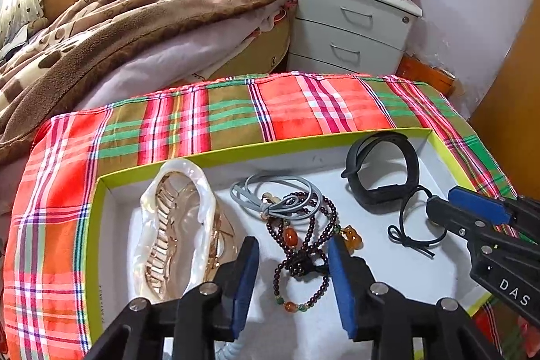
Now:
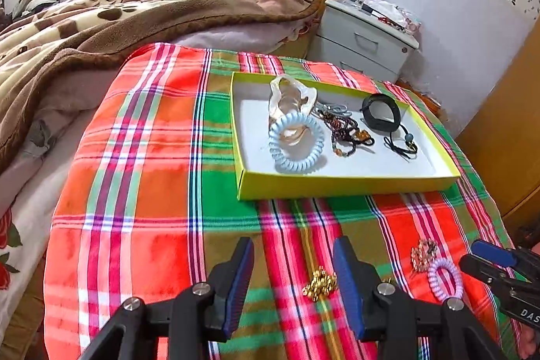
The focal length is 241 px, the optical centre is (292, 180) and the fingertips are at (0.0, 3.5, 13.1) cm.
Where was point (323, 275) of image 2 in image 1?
out of view
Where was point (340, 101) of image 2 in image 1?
[305, 163]
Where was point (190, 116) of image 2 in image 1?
[70, 261]
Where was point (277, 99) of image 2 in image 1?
[152, 236]
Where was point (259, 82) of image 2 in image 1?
[143, 180]
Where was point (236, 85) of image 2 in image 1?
[112, 191]
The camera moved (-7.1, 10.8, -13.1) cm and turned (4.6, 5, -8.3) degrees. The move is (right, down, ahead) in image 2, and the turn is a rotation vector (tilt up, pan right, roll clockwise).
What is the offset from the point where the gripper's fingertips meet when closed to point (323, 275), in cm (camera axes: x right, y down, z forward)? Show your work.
Same point in image 1: out of view, so can't triangulate
Estimated depth ≈ 16.5 cm
Right of the camera ≈ 2.3 cm
Down from the camera ≈ 6.9 cm
From the fingertips = (right, down, depth) − fingertips = (2.3, 6.9, 16.5) − (0.0, 3.5, 13.1) = (2.3, 3.4, 3.4) cm
Between the fingers? no
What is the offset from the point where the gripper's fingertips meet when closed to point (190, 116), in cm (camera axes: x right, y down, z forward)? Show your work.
Same point in image 1: (70, 261)
Lens distortion: too large to triangulate
Estimated depth ≈ 22.1 cm
Right of the camera ≈ -10.3 cm
Down from the camera ≈ -6.5 cm
From the fingertips = (right, down, depth) − fingertips = (-10.3, -6.5, 22.1) − (0.0, 3.5, 13.1) = (-10.3, -10.0, 9.0) cm
Between the fingers? no
